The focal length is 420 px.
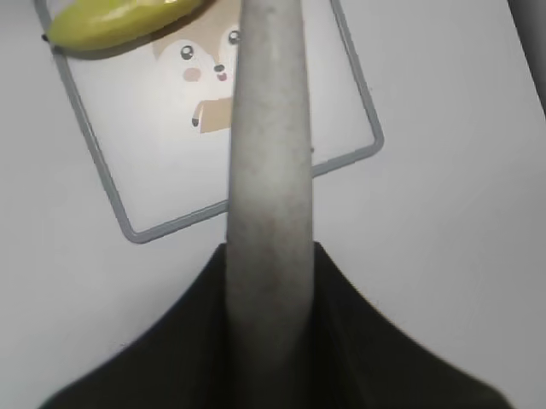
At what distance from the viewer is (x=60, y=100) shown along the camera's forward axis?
0.323m

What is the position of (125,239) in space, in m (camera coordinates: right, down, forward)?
(-0.118, 0.040, 0.333)

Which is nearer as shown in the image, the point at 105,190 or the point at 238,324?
the point at 238,324

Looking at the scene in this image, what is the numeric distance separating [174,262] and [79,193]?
90mm

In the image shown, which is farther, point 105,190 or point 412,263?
point 412,263

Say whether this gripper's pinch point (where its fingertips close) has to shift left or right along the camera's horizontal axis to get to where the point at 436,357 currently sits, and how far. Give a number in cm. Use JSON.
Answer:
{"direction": "right", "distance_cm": 2.7}

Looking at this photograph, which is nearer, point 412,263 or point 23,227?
point 23,227

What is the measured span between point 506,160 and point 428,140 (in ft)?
0.232

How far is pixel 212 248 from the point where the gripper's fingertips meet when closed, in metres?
0.226

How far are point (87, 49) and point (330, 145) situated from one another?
19.5 cm

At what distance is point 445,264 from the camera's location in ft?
1.178

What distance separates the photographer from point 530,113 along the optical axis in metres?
0.360

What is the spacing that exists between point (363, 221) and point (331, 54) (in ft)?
0.460

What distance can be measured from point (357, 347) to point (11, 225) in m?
0.332

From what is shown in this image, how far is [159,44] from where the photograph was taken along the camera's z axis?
325mm

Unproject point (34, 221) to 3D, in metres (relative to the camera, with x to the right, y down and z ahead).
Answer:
(-0.185, 0.025, 0.325)

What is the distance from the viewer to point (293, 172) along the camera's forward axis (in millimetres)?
82

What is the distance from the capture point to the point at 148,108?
326mm

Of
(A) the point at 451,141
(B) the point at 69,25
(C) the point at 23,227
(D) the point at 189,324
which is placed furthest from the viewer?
(A) the point at 451,141

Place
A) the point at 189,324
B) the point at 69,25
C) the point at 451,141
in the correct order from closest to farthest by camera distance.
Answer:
1. the point at 189,324
2. the point at 69,25
3. the point at 451,141

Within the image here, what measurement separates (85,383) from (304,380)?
0.044 m

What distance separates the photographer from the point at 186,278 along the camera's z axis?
13.34 inches

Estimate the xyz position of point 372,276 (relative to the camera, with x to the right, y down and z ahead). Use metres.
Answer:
(0.082, 0.074, 0.354)

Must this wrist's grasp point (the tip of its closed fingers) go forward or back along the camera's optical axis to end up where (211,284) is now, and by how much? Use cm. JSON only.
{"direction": "back", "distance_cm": 2.8}

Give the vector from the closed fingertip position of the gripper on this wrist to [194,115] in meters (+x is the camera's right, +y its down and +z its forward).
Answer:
(-0.062, -0.083, 0.209)

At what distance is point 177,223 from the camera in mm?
332

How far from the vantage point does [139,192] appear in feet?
1.077
